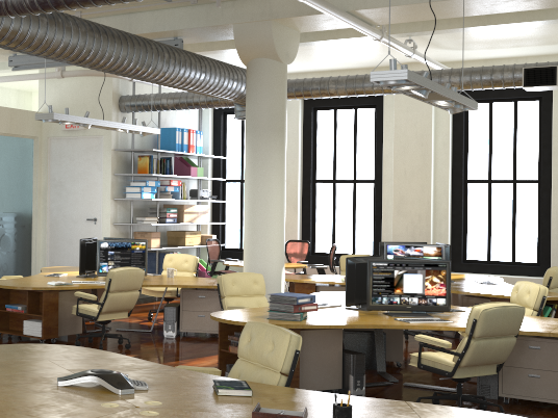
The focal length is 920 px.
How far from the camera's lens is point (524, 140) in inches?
994

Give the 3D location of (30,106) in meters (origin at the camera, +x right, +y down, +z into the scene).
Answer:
(-5.74, -2.46, 21.47)

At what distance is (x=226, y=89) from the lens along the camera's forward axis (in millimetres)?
13229

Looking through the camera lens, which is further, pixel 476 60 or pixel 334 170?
pixel 334 170

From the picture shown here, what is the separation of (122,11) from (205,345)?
4.63 m

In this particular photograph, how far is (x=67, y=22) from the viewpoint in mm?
9367

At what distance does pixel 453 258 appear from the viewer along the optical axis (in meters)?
18.4

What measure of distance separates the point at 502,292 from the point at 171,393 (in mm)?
8607

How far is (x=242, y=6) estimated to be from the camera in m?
12.1

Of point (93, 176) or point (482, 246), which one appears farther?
point (482, 246)

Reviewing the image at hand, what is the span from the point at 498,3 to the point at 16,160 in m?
8.65

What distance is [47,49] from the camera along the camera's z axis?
9.18 metres

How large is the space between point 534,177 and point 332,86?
465 inches

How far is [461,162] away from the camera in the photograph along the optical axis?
18.4 m

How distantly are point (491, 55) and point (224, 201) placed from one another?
18.1 feet

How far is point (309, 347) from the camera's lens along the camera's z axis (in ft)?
30.1

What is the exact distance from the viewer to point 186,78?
12.0 metres

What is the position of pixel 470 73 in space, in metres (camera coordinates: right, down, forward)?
(2.50, -1.88, 14.01)

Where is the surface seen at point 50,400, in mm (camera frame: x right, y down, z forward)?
(-1185, 1036, 4853)

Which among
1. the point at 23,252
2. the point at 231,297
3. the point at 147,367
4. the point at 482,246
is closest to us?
the point at 147,367

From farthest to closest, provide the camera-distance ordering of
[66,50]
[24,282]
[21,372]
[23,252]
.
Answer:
[23,252], [24,282], [66,50], [21,372]

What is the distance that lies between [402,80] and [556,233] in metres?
9.99
